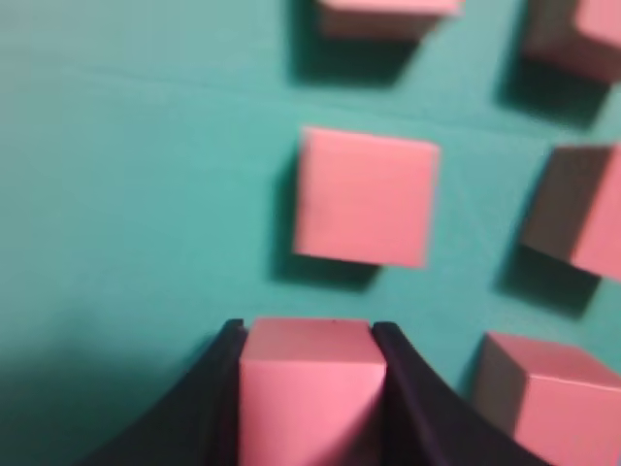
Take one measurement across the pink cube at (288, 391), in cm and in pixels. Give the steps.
Physical span ≈ 2.8 cm
Endpoints: (239, 391), (381, 393)
Apparent span = √((381 - 239)² + (393 - 391)²) = 142 px
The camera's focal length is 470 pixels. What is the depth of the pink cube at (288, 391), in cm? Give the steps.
Depth = focal length · physical span / apparent span = 470 · 2.8 / 142 = 9.3 cm
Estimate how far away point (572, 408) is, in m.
0.13
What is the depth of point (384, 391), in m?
0.09
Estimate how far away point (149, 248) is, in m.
0.15
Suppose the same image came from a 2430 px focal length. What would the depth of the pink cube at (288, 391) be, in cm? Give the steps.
Depth = focal length · physical span / apparent span = 2430 · 2.8 / 142 = 47.9 cm
